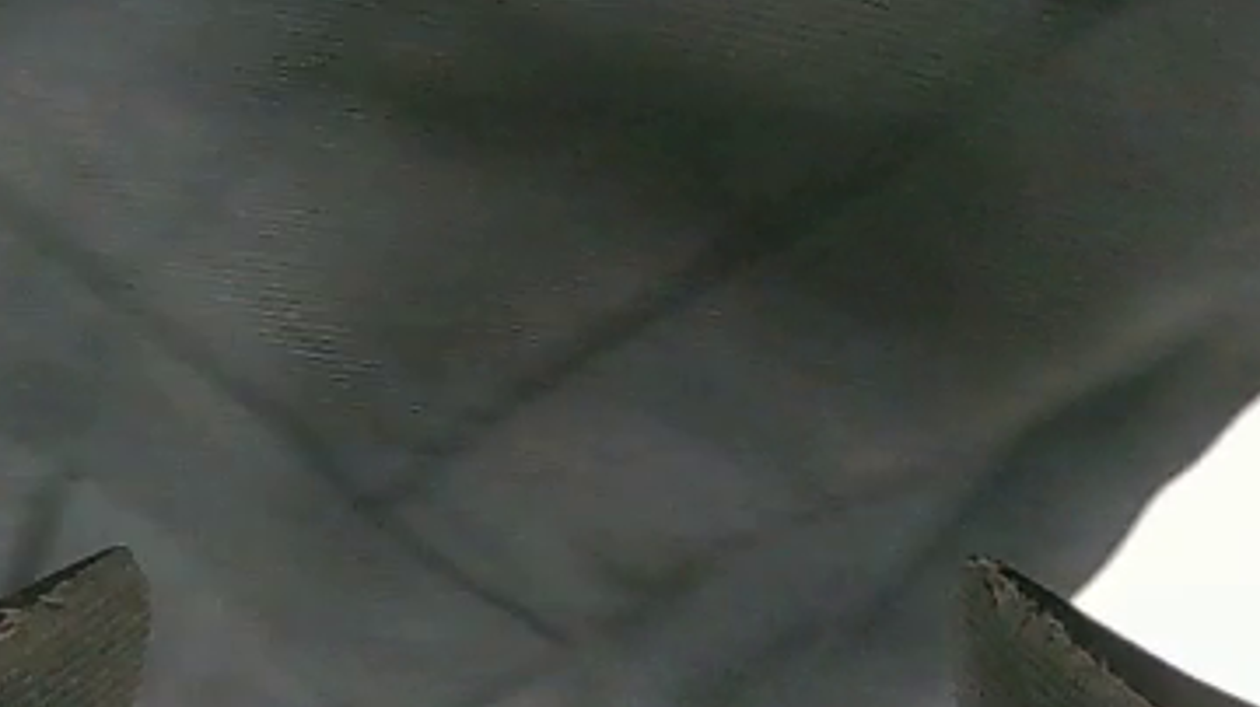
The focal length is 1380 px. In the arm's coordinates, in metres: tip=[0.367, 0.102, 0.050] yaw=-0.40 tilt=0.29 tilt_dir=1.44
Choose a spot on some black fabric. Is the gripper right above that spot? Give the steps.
Black fabric: at (547, 127)
Going straight down, the gripper lands at: (567, 457)
Gap right in the picture ~ -0.001 m
Gap up in the picture ~ 0.044 m
Picture right, in the arm's axes = (cos(yaw), sin(yaw)) = (cos(-0.40), sin(-0.40)) = (0.921, -0.389)
Picture up, in the arm's axes = (-sin(yaw), cos(yaw)) = (0.389, 0.921)
Move = gap right * picture right + gap up * picture up = -0.001 * (0.921, -0.389) + 0.044 * (0.389, 0.921) = (0.016, 0.041) m
Goal = tip + move = (0.367, 0.102) + (0.016, 0.041) = (0.383, 0.143) m
Length of the move = sqrt(0.016**2 + 0.041**2) = 0.044 m
Lined up (within 0.02 m)? 0.044 >= 0.02, so no
